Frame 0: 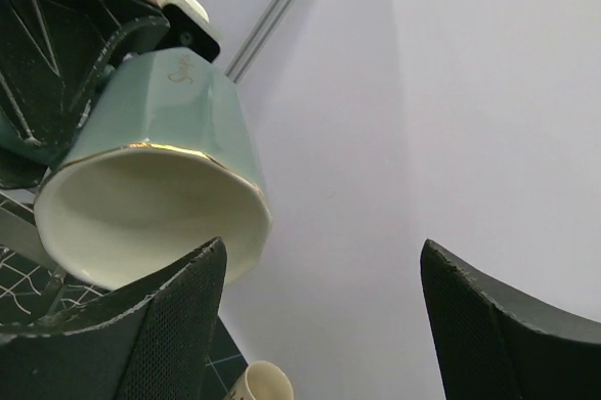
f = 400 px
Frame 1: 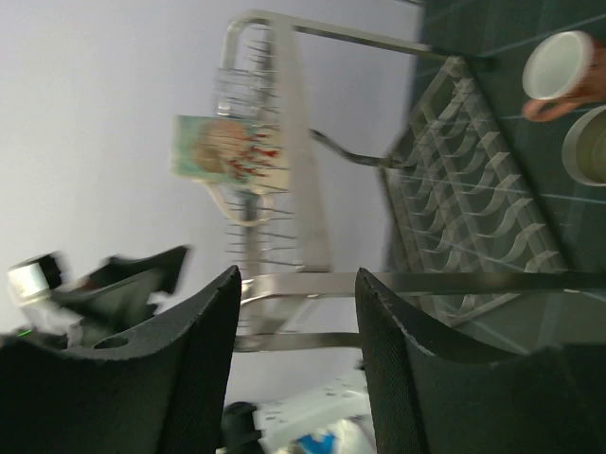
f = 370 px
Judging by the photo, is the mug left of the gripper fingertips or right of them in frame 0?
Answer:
left
